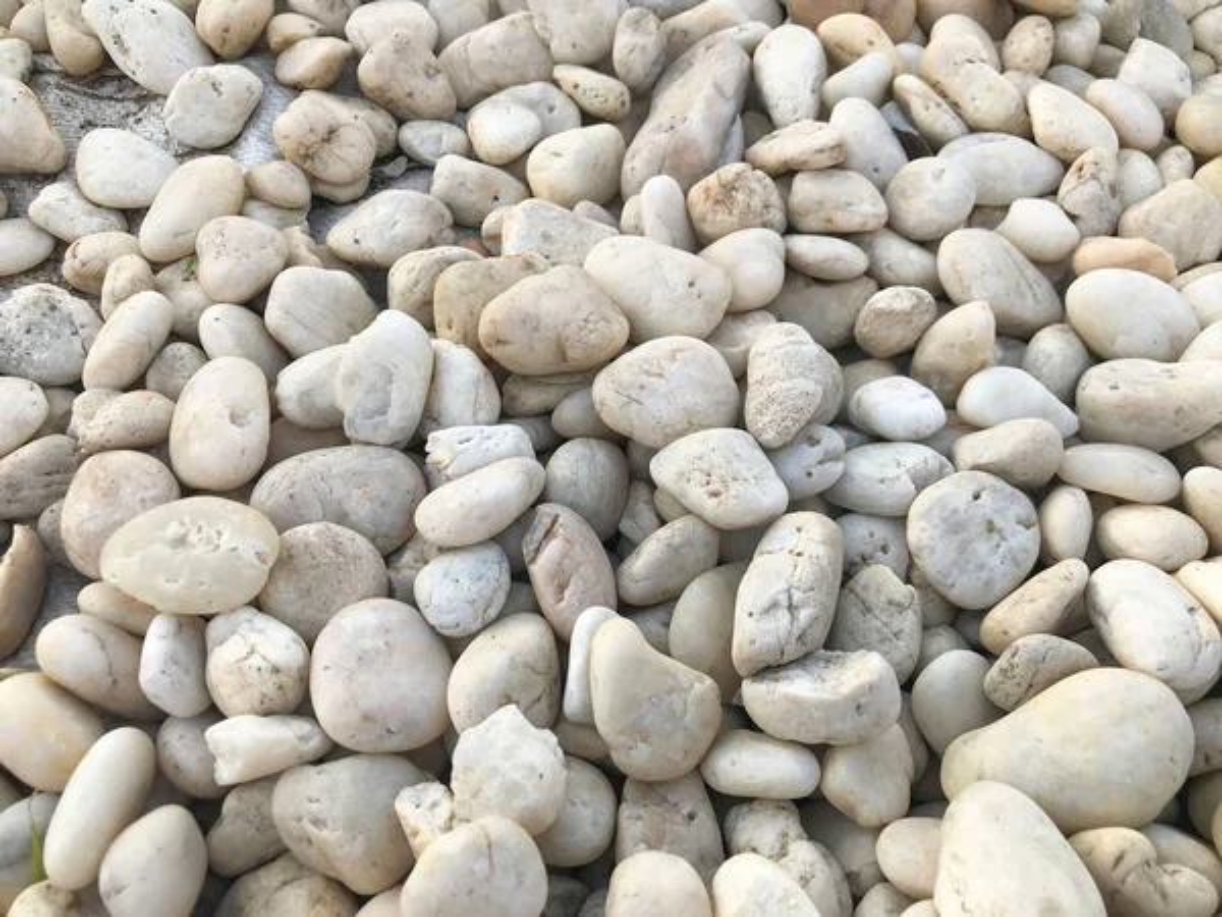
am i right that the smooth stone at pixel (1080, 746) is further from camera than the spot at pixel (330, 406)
No
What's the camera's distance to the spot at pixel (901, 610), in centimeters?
It's about 46.5 cm away.
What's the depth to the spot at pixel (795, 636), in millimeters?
About 446 mm from the camera.
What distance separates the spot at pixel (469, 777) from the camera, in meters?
0.425 m.
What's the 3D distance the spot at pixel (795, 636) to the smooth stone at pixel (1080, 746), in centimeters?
Around 7.5 cm, point to point.
